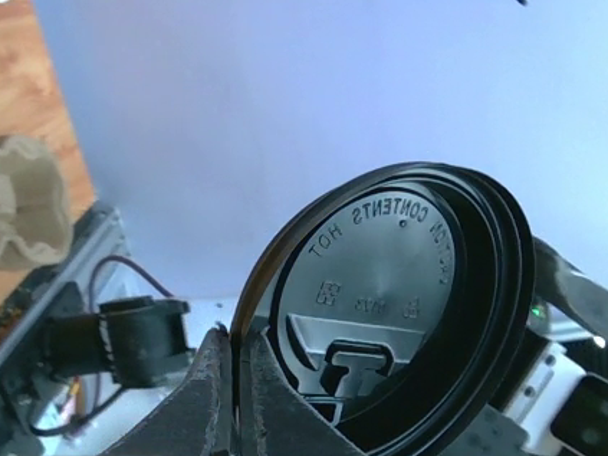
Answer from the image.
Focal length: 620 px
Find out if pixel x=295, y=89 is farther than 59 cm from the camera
yes
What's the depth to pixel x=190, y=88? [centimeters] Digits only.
82.4
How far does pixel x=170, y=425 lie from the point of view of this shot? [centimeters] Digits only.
8.3
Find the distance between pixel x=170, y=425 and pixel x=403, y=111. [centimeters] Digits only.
78.9
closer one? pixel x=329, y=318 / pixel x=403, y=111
pixel x=329, y=318
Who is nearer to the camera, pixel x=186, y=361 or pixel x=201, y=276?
pixel x=186, y=361
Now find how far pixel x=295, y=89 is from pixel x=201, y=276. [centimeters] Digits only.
31.4
